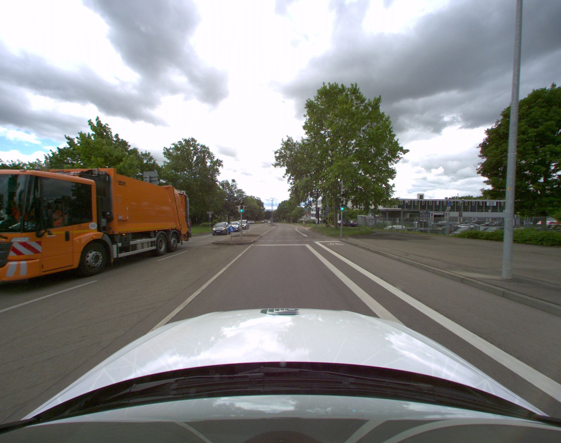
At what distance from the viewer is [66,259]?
595cm

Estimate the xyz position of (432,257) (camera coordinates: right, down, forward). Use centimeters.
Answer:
(548, 126, 854)

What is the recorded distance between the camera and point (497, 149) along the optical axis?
638 inches

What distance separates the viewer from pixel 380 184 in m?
24.5

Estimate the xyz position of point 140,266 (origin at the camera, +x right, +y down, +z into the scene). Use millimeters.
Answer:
(-4894, 1538, 8113)

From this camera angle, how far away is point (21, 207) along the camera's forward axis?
21.5ft

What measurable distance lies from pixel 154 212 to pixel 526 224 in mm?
21832

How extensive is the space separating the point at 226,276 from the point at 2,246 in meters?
4.95

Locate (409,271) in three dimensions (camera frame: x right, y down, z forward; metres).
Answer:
(3.71, 1.41, 6.83)

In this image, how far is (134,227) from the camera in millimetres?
8773

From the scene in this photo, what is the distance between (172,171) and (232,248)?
2954 centimetres

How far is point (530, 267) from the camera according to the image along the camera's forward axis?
673 centimetres

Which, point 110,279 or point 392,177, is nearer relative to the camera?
point 110,279

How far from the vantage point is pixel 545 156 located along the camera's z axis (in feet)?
45.7

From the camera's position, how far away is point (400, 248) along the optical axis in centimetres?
1134

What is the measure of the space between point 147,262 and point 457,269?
10118mm

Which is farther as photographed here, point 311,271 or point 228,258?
point 228,258

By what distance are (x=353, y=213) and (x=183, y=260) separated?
203 ft

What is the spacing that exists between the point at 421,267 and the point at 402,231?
21255 mm

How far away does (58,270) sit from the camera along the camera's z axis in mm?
5690

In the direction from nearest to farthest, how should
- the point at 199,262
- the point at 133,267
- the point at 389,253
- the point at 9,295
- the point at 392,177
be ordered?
the point at 9,295 → the point at 133,267 → the point at 199,262 → the point at 389,253 → the point at 392,177

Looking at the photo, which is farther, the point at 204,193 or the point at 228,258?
the point at 204,193

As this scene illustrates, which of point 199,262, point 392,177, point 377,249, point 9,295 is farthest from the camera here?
point 392,177
